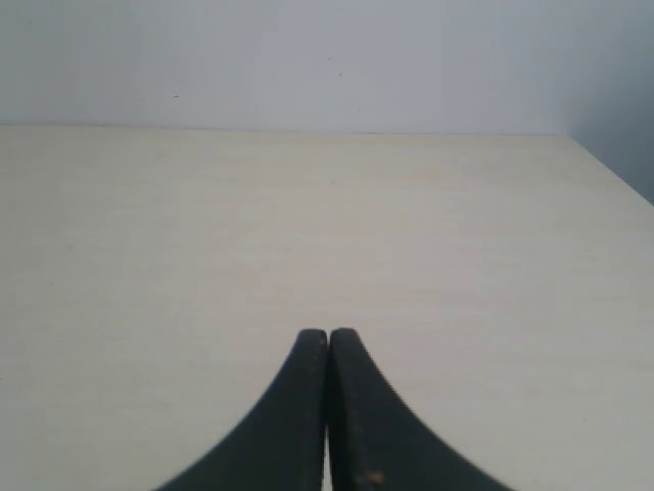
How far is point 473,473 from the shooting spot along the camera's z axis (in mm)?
65

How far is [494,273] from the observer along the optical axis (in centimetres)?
43.8

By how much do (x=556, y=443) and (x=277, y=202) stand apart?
0.32m

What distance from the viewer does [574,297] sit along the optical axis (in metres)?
0.42

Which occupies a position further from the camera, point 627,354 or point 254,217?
point 254,217

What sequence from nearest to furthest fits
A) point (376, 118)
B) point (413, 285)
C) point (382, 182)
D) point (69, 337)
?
1. point (69, 337)
2. point (413, 285)
3. point (382, 182)
4. point (376, 118)

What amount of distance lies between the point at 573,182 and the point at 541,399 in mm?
343

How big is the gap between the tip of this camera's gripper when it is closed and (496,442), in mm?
231

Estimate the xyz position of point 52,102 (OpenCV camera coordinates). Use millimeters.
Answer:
(-334, -150, 622)

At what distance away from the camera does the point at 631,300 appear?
0.42m

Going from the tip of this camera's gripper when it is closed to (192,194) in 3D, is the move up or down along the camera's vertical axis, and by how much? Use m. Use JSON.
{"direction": "up", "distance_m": 0.064}

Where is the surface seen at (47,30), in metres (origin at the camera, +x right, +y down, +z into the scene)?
(-0.311, -0.219, 0.568)

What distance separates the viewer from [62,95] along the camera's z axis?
61.7 cm

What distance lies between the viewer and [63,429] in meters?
0.29

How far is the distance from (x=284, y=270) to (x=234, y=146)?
0.810 ft

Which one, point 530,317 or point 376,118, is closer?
point 530,317

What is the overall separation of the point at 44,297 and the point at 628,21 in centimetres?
67.9

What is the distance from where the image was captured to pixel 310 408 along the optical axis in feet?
0.27

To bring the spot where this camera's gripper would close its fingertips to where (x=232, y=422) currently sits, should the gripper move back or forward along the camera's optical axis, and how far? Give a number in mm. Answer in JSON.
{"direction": "forward", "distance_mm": 185}

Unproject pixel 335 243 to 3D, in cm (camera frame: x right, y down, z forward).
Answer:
(0.9, 1.7, 46.1)

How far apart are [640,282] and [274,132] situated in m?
0.44

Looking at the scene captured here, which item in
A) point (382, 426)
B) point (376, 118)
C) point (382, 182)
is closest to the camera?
point (382, 426)

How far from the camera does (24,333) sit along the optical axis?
13.86 inches

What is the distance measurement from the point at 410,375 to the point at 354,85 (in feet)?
1.32

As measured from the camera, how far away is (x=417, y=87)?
0.64m

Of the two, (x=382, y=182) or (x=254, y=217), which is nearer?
(x=254, y=217)

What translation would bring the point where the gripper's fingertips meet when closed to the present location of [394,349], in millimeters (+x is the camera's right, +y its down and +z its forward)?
(50, 56, 238)
